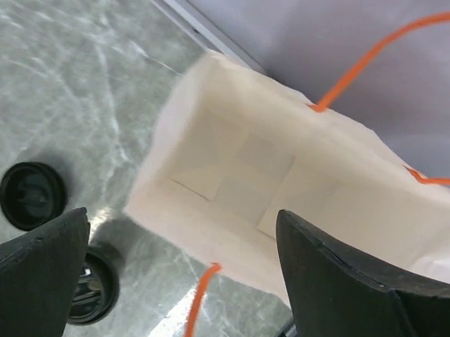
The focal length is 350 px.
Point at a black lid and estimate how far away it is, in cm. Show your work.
Pixel: (32, 197)
Opposite edges: (0, 208), (61, 178)
Apparent span = √((61 − 0)² + (208 − 178)²) = 68 px
Physical span ≈ 9.1 cm
Distance = focal length × physical span ÷ apparent span = 350 × 9.1 ÷ 68 = 46.8 cm
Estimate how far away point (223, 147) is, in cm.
47.6
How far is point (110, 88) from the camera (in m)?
0.48
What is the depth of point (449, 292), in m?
0.07
